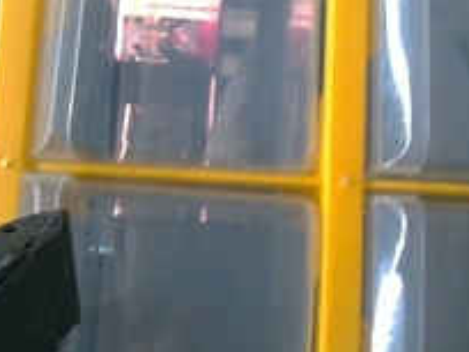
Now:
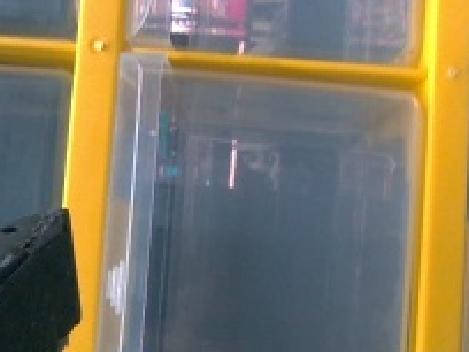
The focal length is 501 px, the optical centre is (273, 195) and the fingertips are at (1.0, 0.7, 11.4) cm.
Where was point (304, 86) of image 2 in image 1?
[204, 197]
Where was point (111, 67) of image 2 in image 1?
[15, 182]
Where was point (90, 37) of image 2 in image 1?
out of view
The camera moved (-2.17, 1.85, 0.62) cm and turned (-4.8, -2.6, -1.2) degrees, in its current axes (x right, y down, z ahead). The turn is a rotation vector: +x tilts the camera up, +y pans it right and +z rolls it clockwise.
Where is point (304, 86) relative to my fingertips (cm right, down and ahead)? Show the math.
Same point in image 1: (204, 197)
Lens distortion: small
Corrected for the turn = (204, 197) rotated by (4.8, 2.6, 1.2) degrees = (227, 154)
Disparity in x = 227 - 304 = -77 px
Pixels from centre = 227 - 273 = -46 px
Depth = (focal length · move right - pixels from centre · move ahead) / disparity = (501 · (-2.17) - (-46) · 0.62) / (-77) = (-1087.17 - (-28.52)) / (-77) = -1058.65 / (-77) = 13.7 cm
Right of the camera = (x - centre x) · depth / focal length = (304 - 273) · 13.7 / 501 = 0.8 cm
Down from the camera = (y - centre y) · depth / focal length = (86 - 195) · 13.7 / 501 = -3.0 cm
Offset = (right, down, depth) - fingertips = (0.8, -3.0, 13.7) - (1.0, 0.7, 11.4) = (-0.2, -3.7, 2.3) cm
If I closed now, would that point be between the fingertips? no
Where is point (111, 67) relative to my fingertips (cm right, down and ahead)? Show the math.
Same point in image 1: (15, 182)
Lens distortion: small
Corrected for the turn = (15, 182) rotated by (4.8, 2.6, 1.2) degrees = (42, 135)
Disparity in x = 42 - 111 = -69 px
Pixels from centre = 42 - 273 = -231 px
Depth = (focal length · move right - pixels from centre · move ahead) / disparity = (501 · (-2.17) - (-231) · 0.62) / (-69) = (-1087.17 - (-143.22)) / (-69) = -943.95 / (-69) = 13.7 cm
Right of the camera = (x - centre x) · depth / focal length = (111 - 273) · 13.7 / 501 = -4.4 cm
Down from the camera = (y - centre y) · depth / focal length = (67 - 195) · 13.7 / 501 = -3.5 cm
Offset = (right, down, depth) - fingertips = (-4.4, -3.5, 13.7) - (1.0, 0.7, 11.4) = (-5.4, -4.2, 2.3) cm
If I closed now, would that point be between the fingertips? no
